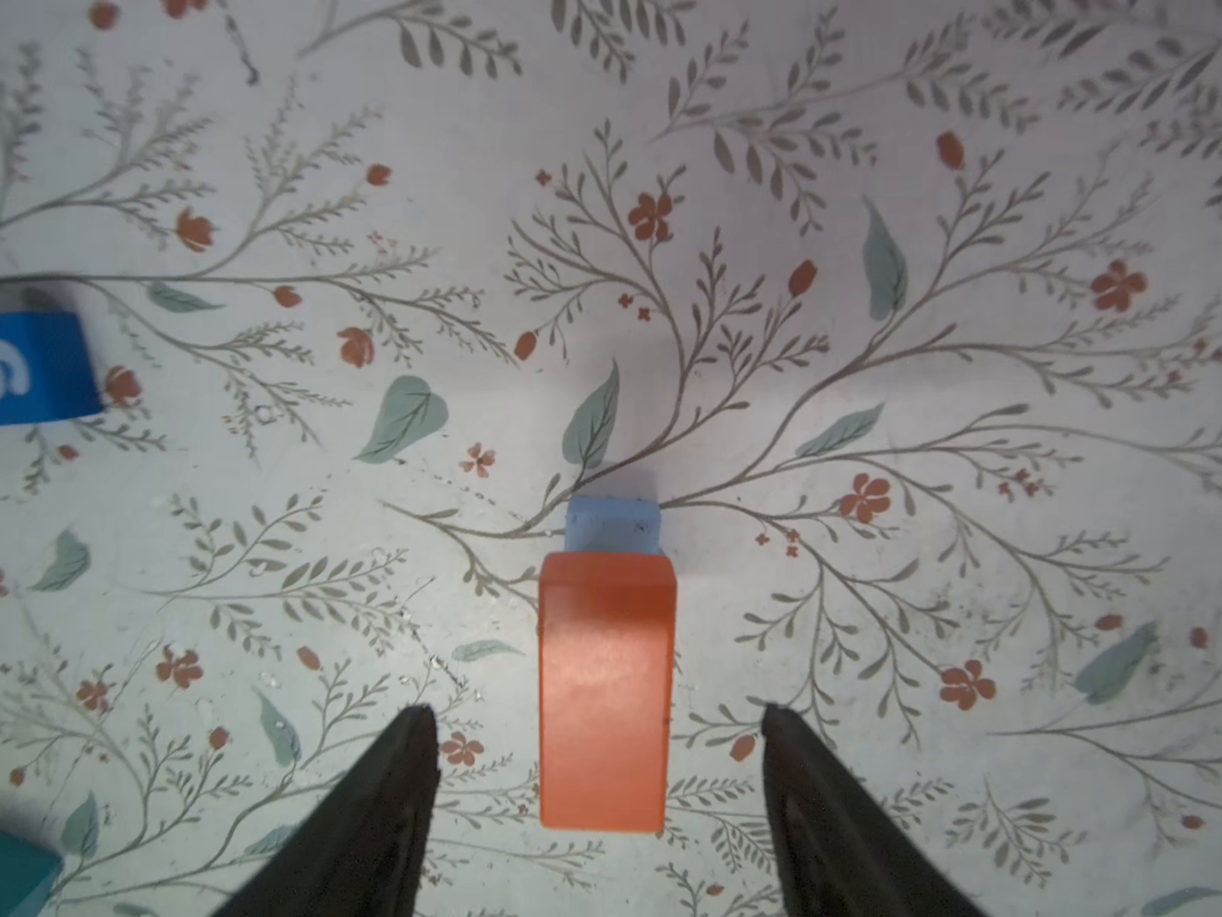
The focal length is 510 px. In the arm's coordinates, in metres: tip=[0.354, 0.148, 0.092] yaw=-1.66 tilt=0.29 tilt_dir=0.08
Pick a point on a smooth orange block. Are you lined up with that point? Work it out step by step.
Smooth orange block: pixel (607, 597)
Where the gripper would land: (598, 680)
Offset right in the image ≈ 0.002 m
Offset up in the image ≈ 0.019 m
Image right, in the arm's axes = (cos(yaw), sin(yaw)) = (cos(-1.66), sin(-1.66)) = (-0.089, -0.996)
Image up, in the arm's axes = (-sin(yaw), cos(yaw)) = (0.996, -0.089)
Move = offset right * image right + offset up * image up = 0.002 * (-0.089, -0.996) + 0.019 * (0.996, -0.089) = (0.019, -0.004) m
New position = tip + move = (0.354, 0.148) + (0.019, -0.004) = (0.373, 0.144) m
Distance to move = sqrt(0.019^2 + (-0.004)^2) = 0.019 m
Lined up (within 0.02 m)? 0.019 < 0.02, so yes
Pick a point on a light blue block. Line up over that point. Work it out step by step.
Light blue block: pixel (607, 526)
Where the gripper would land: (598, 680)
Offset right in the image ≈ 0.001 m
Offset up in the image ≈ 0.017 m
Image right, in the arm's axes = (cos(yaw), sin(yaw)) = (cos(-1.66), sin(-1.66)) = (-0.089, -0.996)
Image up, in the arm's axes = (-sin(yaw), cos(yaw)) = (0.996, -0.089)
Move = offset right * image right + offset up * image up = 0.001 * (-0.089, -0.996) + 0.017 * (0.996, -0.089) = (0.017, -0.003) m
New position = tip + move = (0.354, 0.148) + (0.017, -0.003) = (0.371, 0.145) m
Distance to move = sqrt(0.017^2 + (-0.003)^2) = 0.017 m
Lined up before the move (within 0.02 m)? 0.017 < 0.02, so yes
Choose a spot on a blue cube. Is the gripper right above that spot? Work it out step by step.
Blue cube: pixel (17, 358)
Where the gripper would land: (598, 680)
Offset right in the image ≈ -0.168 m
Offset up in the image ≈ 0.065 m
Image right, in the arm's axes = (cos(yaw), sin(yaw)) = (cos(-1.66), sin(-1.66)) = (-0.089, -0.996)
Image up, in the arm's axes = (-sin(yaw), cos(yaw)) = (0.996, -0.089)
Move = offset right * image right + offset up * image up = -0.168 * (-0.089, -0.996) + 0.065 * (0.996, -0.089) = (0.080, 0.162) m
New position = tip + move = (0.354, 0.148) + (0.080, 0.162) = (0.434, 0.310) m
Distance to move = sqrt(0.080^2 + 0.162^2) = 0.181 m
Lined up (within 0.02 m)? 0.181 >= 0.02, so no
